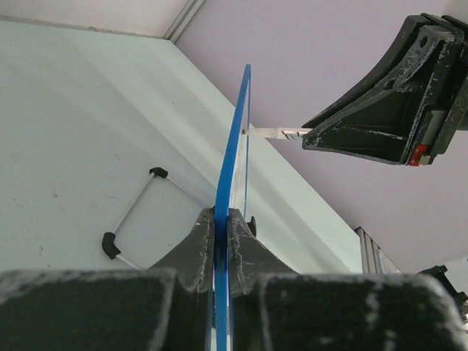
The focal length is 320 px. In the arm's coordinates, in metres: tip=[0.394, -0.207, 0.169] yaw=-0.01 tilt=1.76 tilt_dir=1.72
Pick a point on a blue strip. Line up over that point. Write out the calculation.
Blue strip: at (230, 168)
Where the gripper would land: (81, 348)
Gap right in the image ≈ -0.008 m (measured parallel to the ground, though from here the point appears right of the landing spot)
Gap up in the image ≈ 0.013 m
Image right, in the arm's axes = (cos(yaw), sin(yaw)) = (cos(-0.01), sin(-0.01)) = (1.000, -0.010)
Image up, in the arm's axes = (-sin(yaw), cos(yaw)) = (0.010, 1.000)
Move = gap right × image right + gap up × image up = -0.008 × (1.000, -0.010) + 0.013 × (0.010, 1.000) = (-0.008, 0.013) m
New position = tip + move = (0.394, -0.207) + (-0.008, 0.013) = (0.386, -0.194) m
Length of the move = √((-0.008)² + 0.013²) = 0.015 m
Lined up before moving (within 0.02 m)? 0.015 < 0.02, so yes
